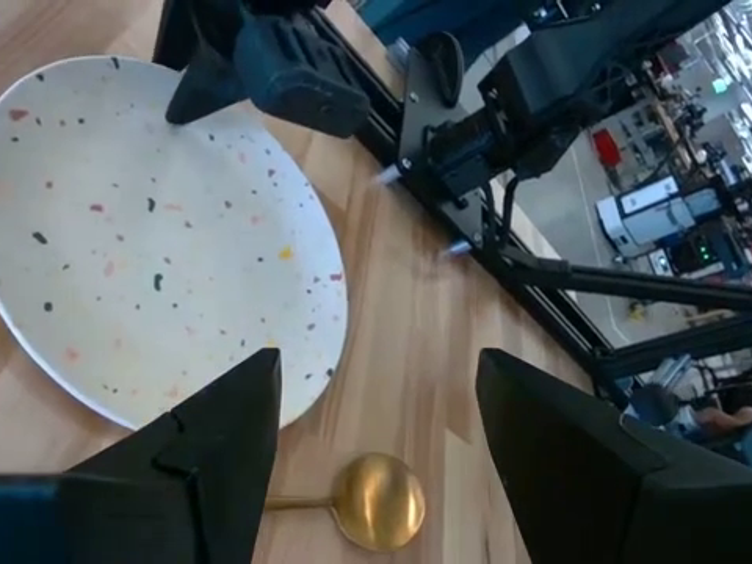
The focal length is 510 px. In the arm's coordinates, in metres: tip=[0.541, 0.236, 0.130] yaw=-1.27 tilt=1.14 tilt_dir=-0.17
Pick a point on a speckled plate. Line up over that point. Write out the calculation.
Speckled plate: at (157, 253)
Spot straight below the gripper: (110, 485)
Offset right in the picture ≈ -0.006 m, ignoring height (the point only appears right of the landing spot because of the viewpoint)
Offset up in the picture ≈ 0.108 m
Picture right, in the arm's axes = (cos(yaw), sin(yaw)) = (cos(-1.27), sin(-1.27)) = (0.296, -0.955)
Picture up, in the arm's axes = (-sin(yaw), cos(yaw)) = (0.955, 0.296)
Move = offset right × picture right + offset up × picture up = -0.006 × (0.296, -0.955) + 0.108 × (0.955, 0.296) = (0.101, 0.038) m
Goal = tip + move = (0.541, 0.236) + (0.101, 0.038) = (0.642, 0.274) m
Distance to move = √(0.101² + 0.038²) = 0.108 m
Lined up before moving (within 0.02 m)? 0.108 ≥ 0.02, so no
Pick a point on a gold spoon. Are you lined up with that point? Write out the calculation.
Gold spoon: at (376, 500)
Spot straight below the gripper: (110, 485)
Offset right in the picture ≈ 0.135 m
Offset up in the picture ≈ 0.011 m, ignoring height (the point only appears below the landing spot because of the viewpoint)
Picture right, in the arm's axes = (cos(yaw), sin(yaw)) = (cos(-1.27), sin(-1.27)) = (0.296, -0.955)
Picture up, in the arm's axes = (-sin(yaw), cos(yaw)) = (0.955, 0.296)
Move = offset right × picture right + offset up × picture up = 0.135 × (0.296, -0.955) + 0.011 × (0.955, 0.296) = (0.050, -0.126) m
Goal = tip + move = (0.541, 0.236) + (0.050, -0.126) = (0.591, 0.110) m
Distance to move = √(0.050² + (-0.126)²) = 0.136 m
Lined up (within 0.02 m)? 0.136 ≥ 0.02, so no
